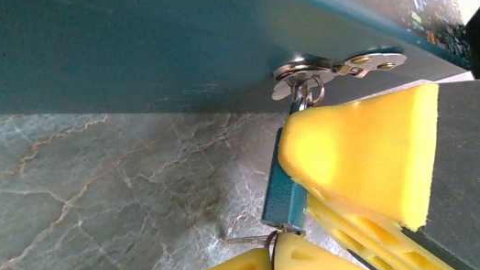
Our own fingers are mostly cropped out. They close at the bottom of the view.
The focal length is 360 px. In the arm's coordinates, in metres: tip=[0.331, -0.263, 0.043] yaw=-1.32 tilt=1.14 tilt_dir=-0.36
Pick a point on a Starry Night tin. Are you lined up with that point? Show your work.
Starry Night tin: pixel (116, 25)
Where the gripper would land if it went straight down: (273, 258)
Offset right in the image ≈ -0.058 m
Offset up in the image ≈ 0.031 m
Image right, in the arm's axes = (cos(yaw), sin(yaw)) = (cos(-1.32), sin(-1.32)) = (0.248, -0.969)
Image up, in the arm's axes = (-sin(yaw), cos(yaw)) = (0.969, 0.248)
Move = offset right · image right + offset up · image up = -0.058 · (0.248, -0.969) + 0.031 · (0.969, 0.248) = (0.016, 0.064) m
Target = tip + move = (0.331, -0.263) + (0.016, 0.064) = (0.347, -0.199) m
Distance to move = √(0.016² + 0.064²) = 0.066 m
Lined up (within 0.02 m)? 0.066 ≥ 0.02, so no
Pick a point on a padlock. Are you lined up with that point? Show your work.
Padlock: pixel (284, 198)
Where the gripper would land if it went straight down: (273, 258)
Offset right in the image ≈ -0.006 m (measured in the arm's xy plane; from this camera angle, the point appears right of the landing spot)
Offset up in the image ≈ 0.014 m
Image right, in the arm's axes = (cos(yaw), sin(yaw)) = (cos(-1.32), sin(-1.32)) = (0.248, -0.969)
Image up, in the arm's axes = (-sin(yaw), cos(yaw)) = (0.969, 0.248)
Move = offset right · image right + offset up · image up = -0.006 · (0.248, -0.969) + 0.014 · (0.969, 0.248) = (0.012, 0.009) m
Target = tip + move = (0.331, -0.263) + (0.012, 0.009) = (0.343, -0.254) m
Distance to move = √(0.012² + 0.009²) = 0.015 m
Lined up (within 0.02 m)? 0.015 < 0.02, so yes
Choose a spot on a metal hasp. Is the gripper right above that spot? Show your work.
Metal hasp: pixel (338, 69)
Where the gripper would land if it went straight down: (273, 258)
Offset right in the image ≈ 0.000 m
Offset up in the image ≈ 0.048 m
Image right, in the arm's axes = (cos(yaw), sin(yaw)) = (cos(-1.32), sin(-1.32)) = (0.248, -0.969)
Image up, in the arm's axes = (-sin(yaw), cos(yaw)) = (0.969, 0.248)
Move = offset right · image right + offset up · image up = 0.000 · (0.248, -0.969) + 0.048 · (0.969, 0.248) = (0.047, 0.012) m
Target = tip + move = (0.331, -0.263) + (0.047, 0.012) = (0.378, -0.251) m
Distance to move = √(0.047² + 0.012²) = 0.049 m
Lined up (within 0.02 m)? 0.049 ≥ 0.02, so no
